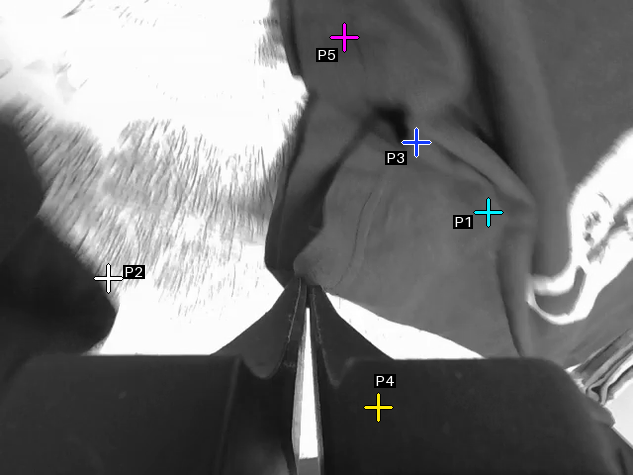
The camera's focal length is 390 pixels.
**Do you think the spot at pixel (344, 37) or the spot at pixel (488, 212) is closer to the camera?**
The spot at pixel (344, 37) is closer.

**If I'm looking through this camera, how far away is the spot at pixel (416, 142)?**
6.6 in from the camera.

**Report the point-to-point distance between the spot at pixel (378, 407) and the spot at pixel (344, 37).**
Estimated: 5.3 in.

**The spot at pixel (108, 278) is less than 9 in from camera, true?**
Yep

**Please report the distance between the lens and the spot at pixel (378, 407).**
Approximately 1.2 in.

